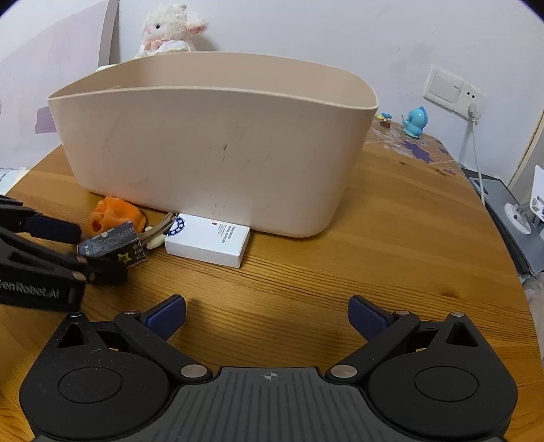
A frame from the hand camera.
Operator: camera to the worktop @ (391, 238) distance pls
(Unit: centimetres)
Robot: 22.7 cm.
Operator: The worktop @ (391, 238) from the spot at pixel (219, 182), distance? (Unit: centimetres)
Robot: 16.7 cm.
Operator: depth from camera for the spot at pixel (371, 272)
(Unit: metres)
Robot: 0.197 m.
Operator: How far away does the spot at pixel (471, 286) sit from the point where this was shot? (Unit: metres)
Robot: 0.195 m.
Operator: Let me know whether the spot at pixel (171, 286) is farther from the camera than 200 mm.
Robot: No.
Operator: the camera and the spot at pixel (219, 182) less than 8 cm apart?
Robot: No.
